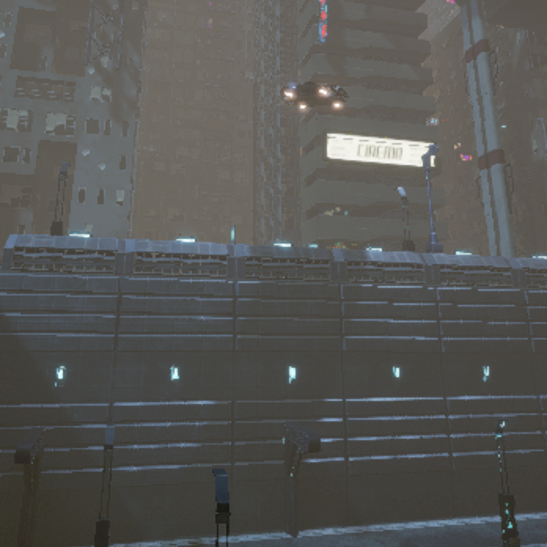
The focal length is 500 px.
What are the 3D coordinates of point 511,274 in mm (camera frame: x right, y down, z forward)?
(14703, -276, 32792)

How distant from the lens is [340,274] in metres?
29.6

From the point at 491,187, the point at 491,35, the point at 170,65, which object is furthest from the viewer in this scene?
the point at 170,65

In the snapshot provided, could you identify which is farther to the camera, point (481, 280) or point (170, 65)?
point (170, 65)

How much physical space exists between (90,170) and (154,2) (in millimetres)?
45261

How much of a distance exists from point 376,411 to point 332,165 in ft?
70.1

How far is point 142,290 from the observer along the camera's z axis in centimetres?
2600

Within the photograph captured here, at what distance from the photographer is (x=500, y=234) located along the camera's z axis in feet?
120

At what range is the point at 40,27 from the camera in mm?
40660

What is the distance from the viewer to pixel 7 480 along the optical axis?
2370cm

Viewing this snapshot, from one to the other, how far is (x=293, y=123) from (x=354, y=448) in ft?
103

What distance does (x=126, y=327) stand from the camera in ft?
84.1

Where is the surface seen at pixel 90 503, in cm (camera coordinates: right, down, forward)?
(-852, 1028, 2480)

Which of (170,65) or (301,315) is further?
(170,65)

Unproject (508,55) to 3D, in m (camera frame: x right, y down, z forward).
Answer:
(24.24, -22.70, 50.48)

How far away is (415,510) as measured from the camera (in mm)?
29235

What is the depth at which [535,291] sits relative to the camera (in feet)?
107

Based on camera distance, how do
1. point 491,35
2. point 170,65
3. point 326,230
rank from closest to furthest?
point 326,230 → point 491,35 → point 170,65

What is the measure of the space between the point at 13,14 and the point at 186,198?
101ft

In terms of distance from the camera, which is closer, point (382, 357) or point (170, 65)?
point (382, 357)

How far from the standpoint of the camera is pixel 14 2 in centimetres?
3870

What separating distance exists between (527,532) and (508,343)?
366 inches

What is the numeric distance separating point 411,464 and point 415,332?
675 centimetres
